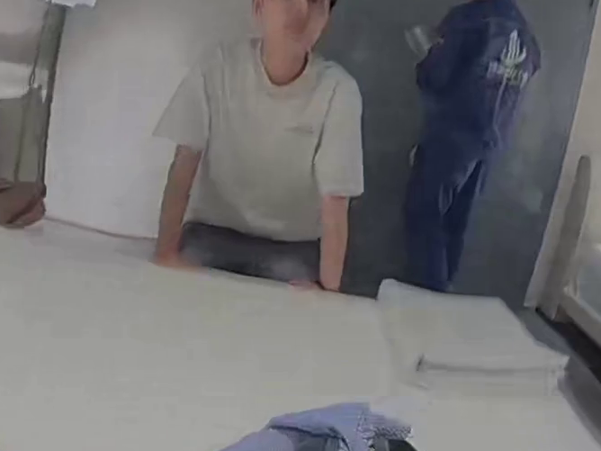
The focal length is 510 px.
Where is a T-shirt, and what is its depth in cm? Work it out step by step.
Location: (276, 148)
Opposite edges: (163, 114), (362, 163)
Size in the image = √((362 − 163)² + (163 − 114)²) = 205 px
Real size ≈ 49.0 cm
Distance = focal length × real size ÷ size in the image = 510 × 49.0 ÷ 205 = 121.9 cm
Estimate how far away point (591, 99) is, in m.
2.58
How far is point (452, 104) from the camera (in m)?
1.92
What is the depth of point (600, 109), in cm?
259.7
